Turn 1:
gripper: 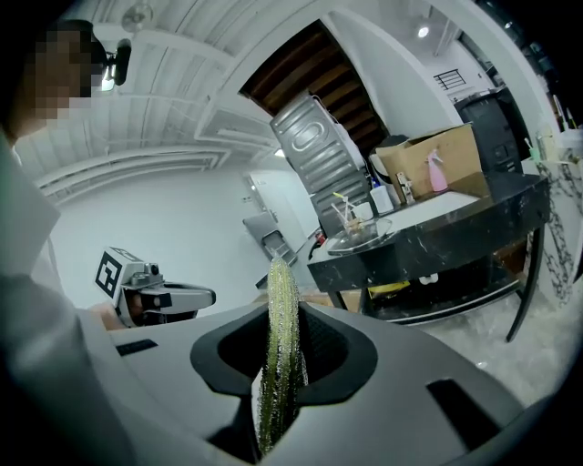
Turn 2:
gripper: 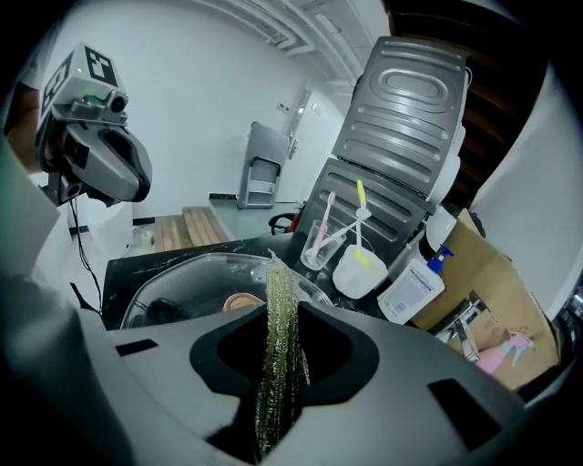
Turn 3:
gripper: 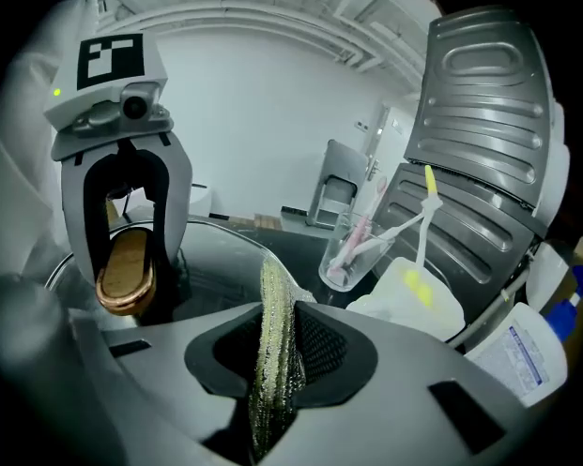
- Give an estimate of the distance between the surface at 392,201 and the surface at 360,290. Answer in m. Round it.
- 0.5 m
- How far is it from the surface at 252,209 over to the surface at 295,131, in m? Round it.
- 1.2 m
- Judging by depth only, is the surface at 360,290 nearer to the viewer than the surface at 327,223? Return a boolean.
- True
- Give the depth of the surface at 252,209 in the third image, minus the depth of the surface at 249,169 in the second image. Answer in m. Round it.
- 0.3 m
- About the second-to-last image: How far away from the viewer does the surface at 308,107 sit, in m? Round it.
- 1.7 m
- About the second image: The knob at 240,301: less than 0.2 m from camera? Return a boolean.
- True
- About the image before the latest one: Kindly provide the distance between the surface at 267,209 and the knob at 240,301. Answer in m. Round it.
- 2.1 m
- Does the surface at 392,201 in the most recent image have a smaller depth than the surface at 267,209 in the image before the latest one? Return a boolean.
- True
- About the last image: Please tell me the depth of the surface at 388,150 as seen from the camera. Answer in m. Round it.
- 1.7 m
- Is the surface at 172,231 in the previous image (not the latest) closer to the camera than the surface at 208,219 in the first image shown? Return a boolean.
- True
